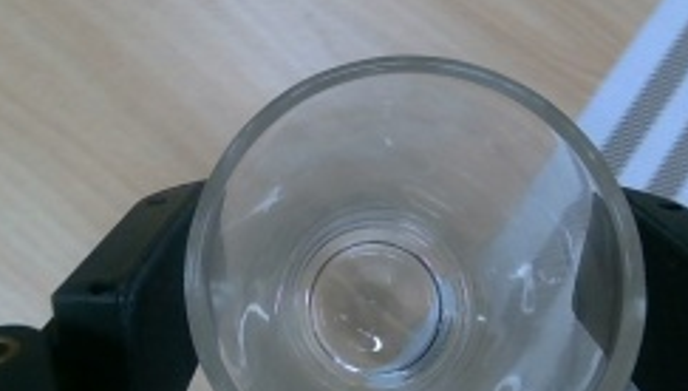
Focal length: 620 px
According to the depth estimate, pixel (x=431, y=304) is 0.180 m from the camera.
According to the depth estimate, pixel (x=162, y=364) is 0.080 m from the camera.
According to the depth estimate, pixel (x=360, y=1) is 0.254 m from the camera.
